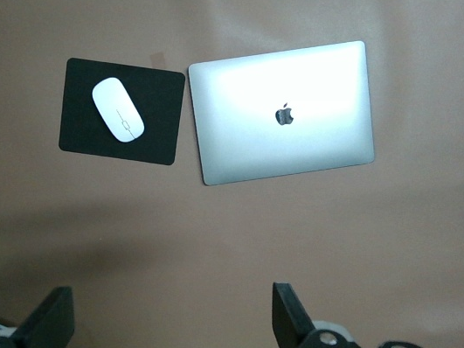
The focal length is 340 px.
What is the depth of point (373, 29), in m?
0.57
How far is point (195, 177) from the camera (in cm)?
60.3
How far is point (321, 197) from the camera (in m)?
0.61
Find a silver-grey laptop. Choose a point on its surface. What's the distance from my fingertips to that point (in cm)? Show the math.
Where the fingertips would meet: at (174, 291), depth ~ 16.4 cm
Silver-grey laptop: at (287, 112), depth ~ 58.4 cm
Ahead = object depth - fingertip depth = 58.4 - 16.4 = 42.0 cm
Right of the fingertips ~ 16.8 cm
Down from the fingertips ~ -15.1 cm
Distance = sqrt(ahead**2 + right**2 + down**2) = sqrt(42.0**2 + 16.8**2 + (-15.1)**2) = 47.7 cm
